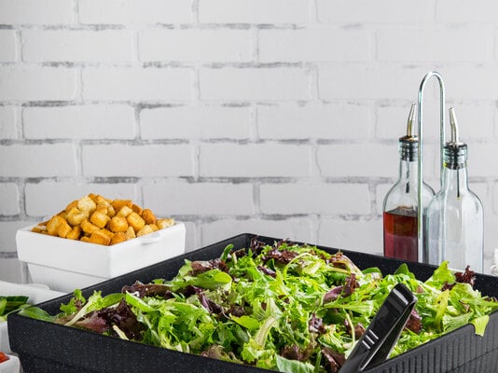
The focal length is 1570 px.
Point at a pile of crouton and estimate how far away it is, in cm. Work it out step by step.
Position in the image: (103, 220)
Opposite edges: (32, 229), (173, 220)
Apparent size = sqrt((173 - 32)^2 + (229 - 220)^2) = 141 px
Actual size ≈ 17.6 cm
Depth = focal length * actual size / apparent size = 1570 * 17.6 / 141 = 196.0 cm
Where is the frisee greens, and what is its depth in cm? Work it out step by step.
Position in the image: (277, 306)
Opposite edges: (57, 317), (497, 302)
Apparent size = sqrt((497 - 57)^2 + (317 - 302)^2) = 440 px
Actual size ≈ 43.4 cm
Depth = focal length * actual size / apparent size = 1570 * 43.4 / 440 = 154.9 cm
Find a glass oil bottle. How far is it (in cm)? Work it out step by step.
Position in the image: (456, 212)
Opposite edges: (452, 109), (458, 269)
Apparent size = sqrt((458 - 452)^2 + (269 - 109)^2) = 160 px
Actual size ≈ 18.6 cm
Depth = focal length * actual size / apparent size = 1570 * 18.6 / 160 = 182.5 cm
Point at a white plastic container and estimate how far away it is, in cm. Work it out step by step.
Position in the image: (92, 256)
Opposite edges: (21, 260), (184, 247)
Apparent size = sqrt((184 - 21)^2 + (260 - 247)^2) = 164 px
Actual size ≈ 20.1 cm
Depth = focal length * actual size / apparent size = 1570 * 20.1 / 164 = 192.4 cm
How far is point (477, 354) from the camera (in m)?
1.527
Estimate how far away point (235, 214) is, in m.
2.423
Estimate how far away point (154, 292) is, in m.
1.603
